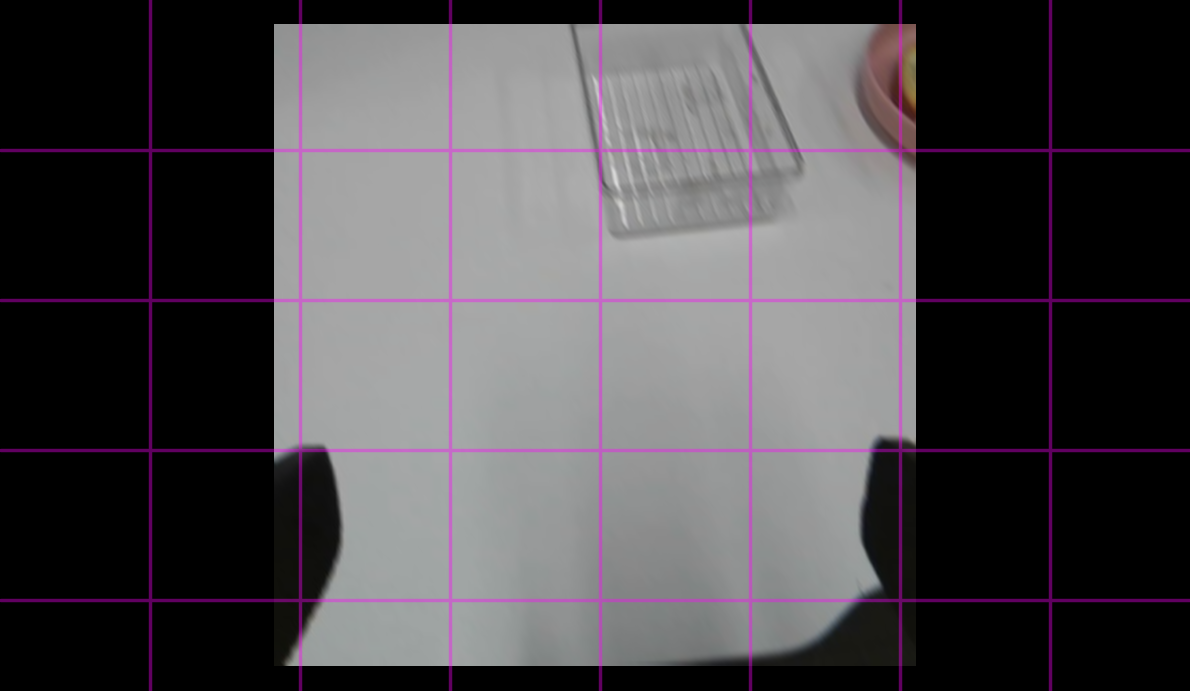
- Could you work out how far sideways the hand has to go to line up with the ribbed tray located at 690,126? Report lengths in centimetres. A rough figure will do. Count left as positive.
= -8
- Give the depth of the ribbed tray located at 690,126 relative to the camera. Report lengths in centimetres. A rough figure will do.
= 52
